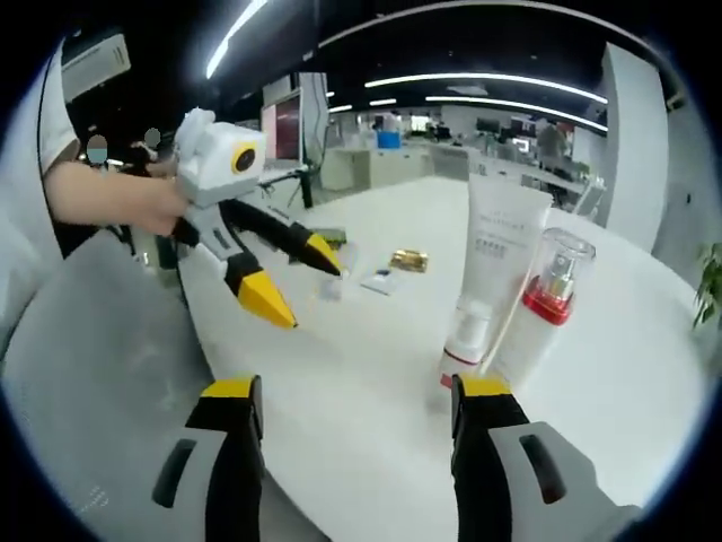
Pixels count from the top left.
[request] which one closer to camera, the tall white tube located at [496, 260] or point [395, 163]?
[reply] the tall white tube located at [496, 260]
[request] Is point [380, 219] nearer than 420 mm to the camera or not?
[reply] no
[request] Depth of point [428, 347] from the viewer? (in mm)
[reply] 255 mm
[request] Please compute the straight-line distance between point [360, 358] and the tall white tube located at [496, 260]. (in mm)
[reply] 173 mm
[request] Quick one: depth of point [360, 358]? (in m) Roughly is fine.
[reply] 0.25 m
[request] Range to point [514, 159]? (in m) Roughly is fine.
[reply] 3.02 m
